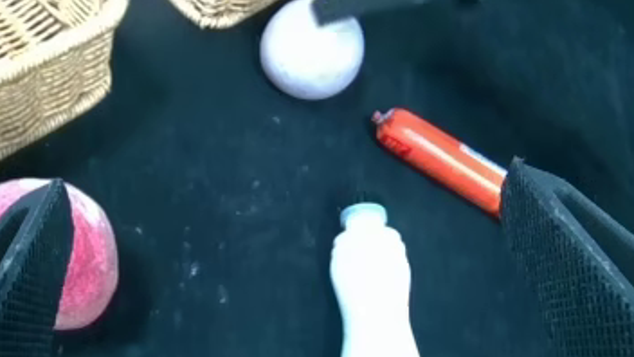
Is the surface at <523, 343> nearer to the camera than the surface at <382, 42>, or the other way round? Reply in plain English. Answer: The surface at <523, 343> is closer to the camera.
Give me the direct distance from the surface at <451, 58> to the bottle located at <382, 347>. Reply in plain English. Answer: Estimated: 0.266 metres.
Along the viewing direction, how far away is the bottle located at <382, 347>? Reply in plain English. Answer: Approximately 0.284 metres.
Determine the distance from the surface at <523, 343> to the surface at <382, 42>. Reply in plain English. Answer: Looks like 0.233 metres.
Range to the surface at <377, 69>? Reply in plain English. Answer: Roughly 0.435 metres.
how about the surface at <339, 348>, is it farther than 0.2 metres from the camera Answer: Yes
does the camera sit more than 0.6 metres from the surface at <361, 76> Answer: No
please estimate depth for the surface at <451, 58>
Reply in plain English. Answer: Its depth is about 0.473 metres.
